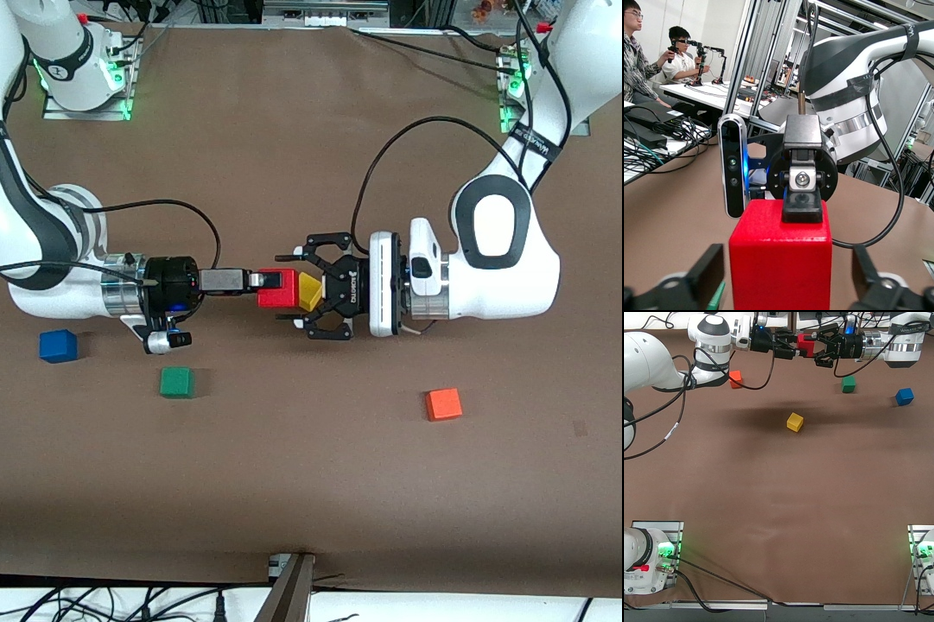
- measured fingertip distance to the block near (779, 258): 4.4 cm
